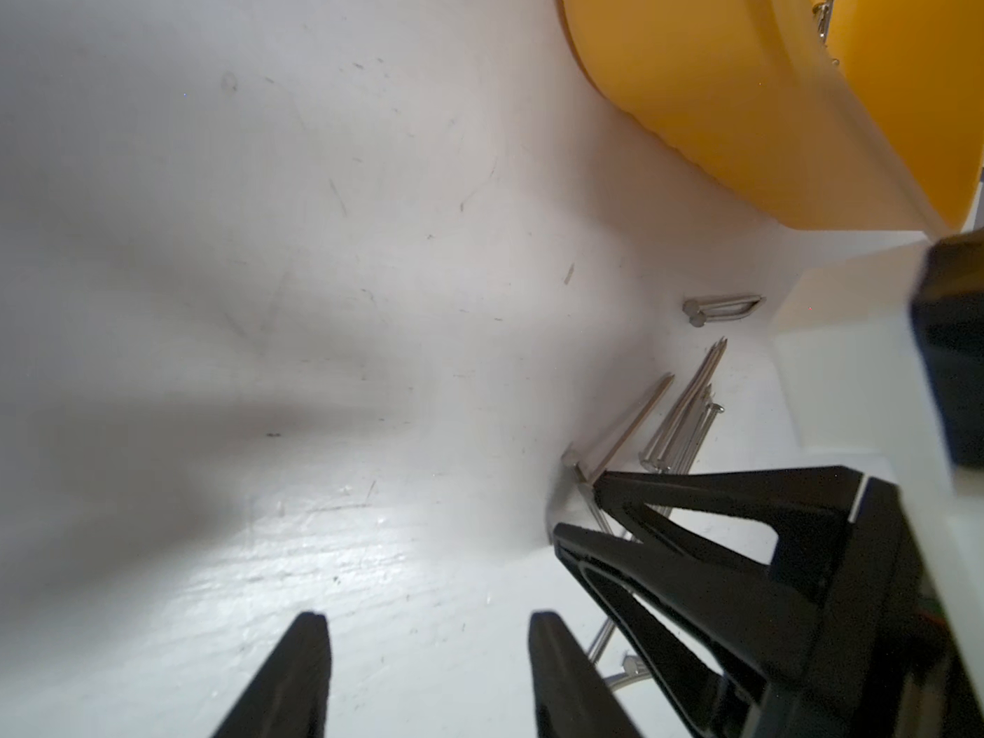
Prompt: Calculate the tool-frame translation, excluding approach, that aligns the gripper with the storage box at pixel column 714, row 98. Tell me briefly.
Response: Move 8.1 cm right and 9.1 cm up.

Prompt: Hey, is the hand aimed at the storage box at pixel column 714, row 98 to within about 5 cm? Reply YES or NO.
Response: NO

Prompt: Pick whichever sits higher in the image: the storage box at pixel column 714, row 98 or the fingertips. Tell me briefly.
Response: The storage box at pixel column 714, row 98 is higher in the image.

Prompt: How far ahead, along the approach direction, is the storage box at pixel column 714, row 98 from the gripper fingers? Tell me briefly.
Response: Still 9.3 cm.

